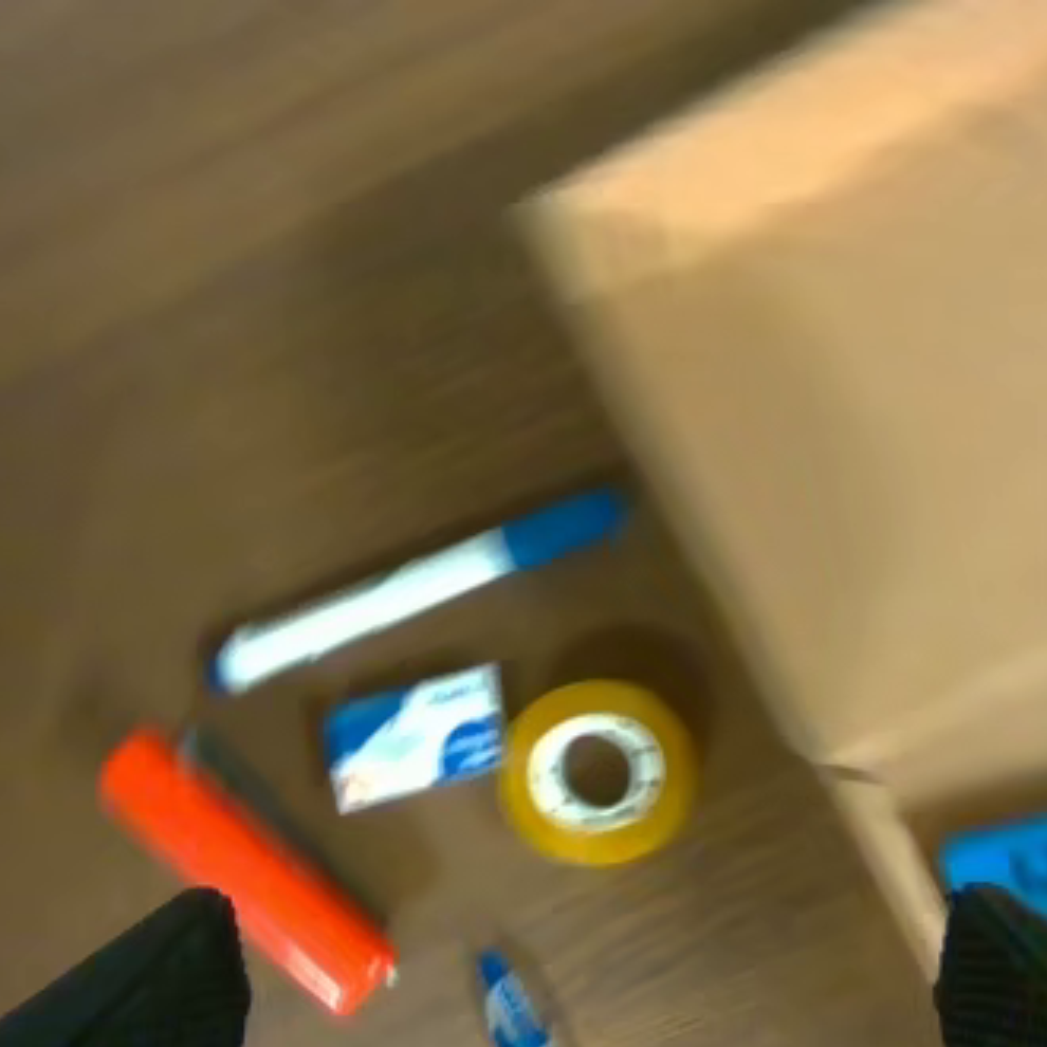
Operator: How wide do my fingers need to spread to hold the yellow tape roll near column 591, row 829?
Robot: I'd say 5.8 cm.
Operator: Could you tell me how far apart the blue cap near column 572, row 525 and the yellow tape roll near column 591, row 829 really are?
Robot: Close to 9.2 cm.
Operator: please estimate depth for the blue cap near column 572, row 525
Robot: The blue cap near column 572, row 525 sits about 32.0 cm away.
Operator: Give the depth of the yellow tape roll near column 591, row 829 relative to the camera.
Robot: 30.6 cm from the camera.
